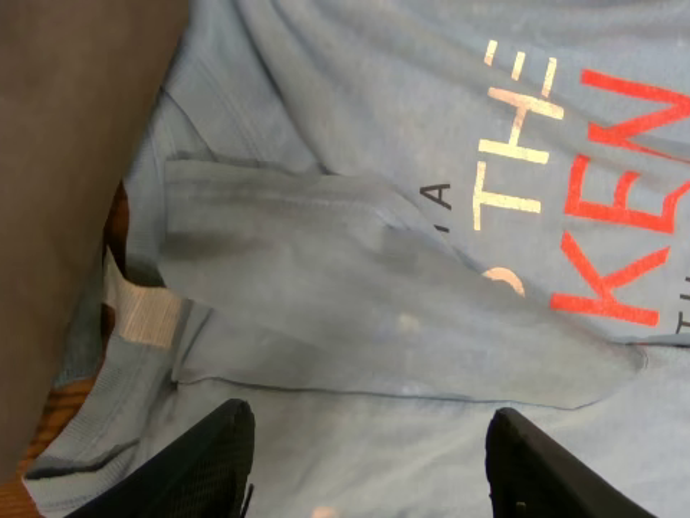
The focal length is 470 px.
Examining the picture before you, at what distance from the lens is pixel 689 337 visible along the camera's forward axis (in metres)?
0.221

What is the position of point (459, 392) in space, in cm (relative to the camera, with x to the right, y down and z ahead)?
(5.5, 6.4, 22.0)

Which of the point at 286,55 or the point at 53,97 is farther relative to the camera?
the point at 286,55

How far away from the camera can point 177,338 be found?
0.210 meters

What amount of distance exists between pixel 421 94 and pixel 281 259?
0.094 metres

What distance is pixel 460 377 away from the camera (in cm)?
21.9

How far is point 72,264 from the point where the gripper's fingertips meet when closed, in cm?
11.8

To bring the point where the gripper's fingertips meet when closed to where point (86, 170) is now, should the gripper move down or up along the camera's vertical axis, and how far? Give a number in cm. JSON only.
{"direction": "up", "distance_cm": 6.1}

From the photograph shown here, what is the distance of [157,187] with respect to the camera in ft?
0.655

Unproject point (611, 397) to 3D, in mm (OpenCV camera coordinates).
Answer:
(133, 69, 224)

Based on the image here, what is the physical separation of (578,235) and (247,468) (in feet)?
0.594

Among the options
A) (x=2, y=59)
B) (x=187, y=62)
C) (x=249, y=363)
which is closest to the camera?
(x=2, y=59)

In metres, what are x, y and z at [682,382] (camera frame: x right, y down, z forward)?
(0.171, 0.062, 0.224)

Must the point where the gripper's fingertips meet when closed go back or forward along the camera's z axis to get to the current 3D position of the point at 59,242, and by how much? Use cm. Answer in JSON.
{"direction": "forward", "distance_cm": 5.8}

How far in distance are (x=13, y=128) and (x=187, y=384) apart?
12.2cm

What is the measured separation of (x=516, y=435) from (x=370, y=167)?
14.5 centimetres

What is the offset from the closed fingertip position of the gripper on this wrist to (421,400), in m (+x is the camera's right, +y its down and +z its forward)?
(0.032, 0.033, 0.125)

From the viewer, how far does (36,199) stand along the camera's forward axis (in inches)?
5.70

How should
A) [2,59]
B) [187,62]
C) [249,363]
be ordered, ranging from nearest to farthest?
[2,59] → [187,62] → [249,363]

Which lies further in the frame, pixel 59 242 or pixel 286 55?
pixel 286 55

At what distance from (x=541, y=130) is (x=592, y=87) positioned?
0.099 feet

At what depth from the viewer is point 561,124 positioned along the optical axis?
0.203m

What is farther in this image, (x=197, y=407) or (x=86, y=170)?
(x=197, y=407)

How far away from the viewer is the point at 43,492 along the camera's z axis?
0.711 ft

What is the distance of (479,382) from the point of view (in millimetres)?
219

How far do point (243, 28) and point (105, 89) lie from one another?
72 millimetres

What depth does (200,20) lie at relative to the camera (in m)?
0.190
